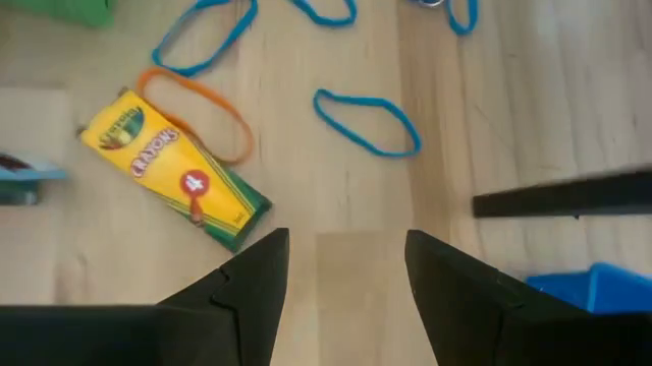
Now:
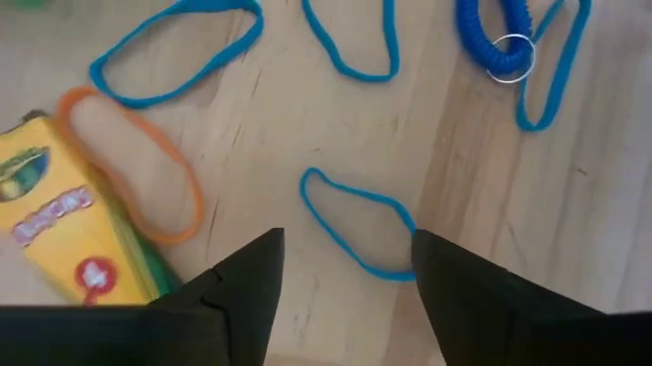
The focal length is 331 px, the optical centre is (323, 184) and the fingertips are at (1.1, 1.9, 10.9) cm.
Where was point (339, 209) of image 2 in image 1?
[346, 115]
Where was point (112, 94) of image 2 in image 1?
[170, 68]
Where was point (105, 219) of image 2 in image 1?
[189, 144]
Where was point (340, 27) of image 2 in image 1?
out of view
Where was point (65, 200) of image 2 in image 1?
[160, 137]
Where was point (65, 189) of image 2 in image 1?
[158, 130]
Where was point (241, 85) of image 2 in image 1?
[254, 47]
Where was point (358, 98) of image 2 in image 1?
[335, 38]
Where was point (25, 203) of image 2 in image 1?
[136, 145]
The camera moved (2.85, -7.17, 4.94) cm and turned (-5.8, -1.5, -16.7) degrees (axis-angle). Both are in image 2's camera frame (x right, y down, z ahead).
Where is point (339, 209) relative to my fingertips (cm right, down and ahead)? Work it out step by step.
In image 1: (346, 115)
Lens distortion: small
With the camera's turn undone = (346, 115) rotated by (5.8, 1.5, 16.7) degrees = (380, 91)
Disparity in y = 91 − 209 = -118 px
Pixels from centre = 91 − 184 = -93 px
Depth = (focal length × move down − pixels from centre × move ahead) ÷ disparity = (331 × (-7.17) − (-93) × 4.94) ÷ (-118) = (-2373.27 − (-459.42)) ÷ (-118) = -1913.85 ÷ (-118) = 16.2 cm
Right of the camera = (x − centre x) × depth ÷ focal length = (339 − 323) × 16.2 ÷ 331 = 0.8 cm
Down from the camera = (y − centre y) × depth ÷ focal length = (209 − 184) × 16.2 ÷ 331 = 1.2 cm
From the fingertips = (right, down, depth) − fingertips = (0.8, 1.2, 16.2) − (1.1, 1.9, 10.9) = (-0.3, -0.7, 5.3) cm
Between the fingers? no
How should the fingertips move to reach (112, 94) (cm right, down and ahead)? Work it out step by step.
In image 1: (170, 68)
Lens distortion: small
With the camera's turn undone = (170, 68) rotated by (5.8, 1.5, 16.7) degrees = (219, -9)
Disparity in x = 219 − 112 = 107 px
Pixels from centre = 219 − 323 = -104 px
Depth = (focal length × move right − pixels from centre × move ahead) ÷ disparity = (331 × 2.85 − (-104) × 4.94) ÷ 107 = (943.35 − (-513.76)) ÷ 107 = 1457.11 ÷ 107 = 13.6 cm
Right of the camera ≈ -8.8 cm
Down from the camera ≈ -3.8 cm
From the fingertips = (right, down, depth) − fingertips = (-8.8, -3.8, 13.6) − (1.1, 1.9, 10.9) = (-9.9, -5.7, 2.7) cm
Between the fingers? no
